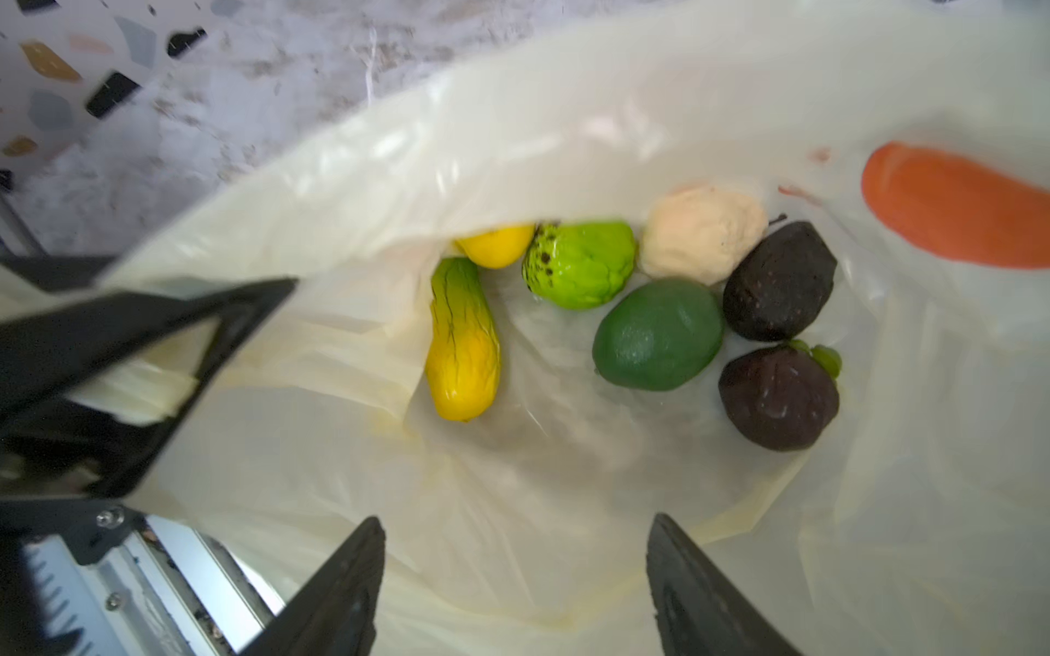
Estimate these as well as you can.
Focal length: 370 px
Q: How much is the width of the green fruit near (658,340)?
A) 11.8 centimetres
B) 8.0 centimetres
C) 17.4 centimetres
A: B) 8.0 centimetres
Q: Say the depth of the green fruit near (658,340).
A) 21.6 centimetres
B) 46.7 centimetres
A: A) 21.6 centimetres
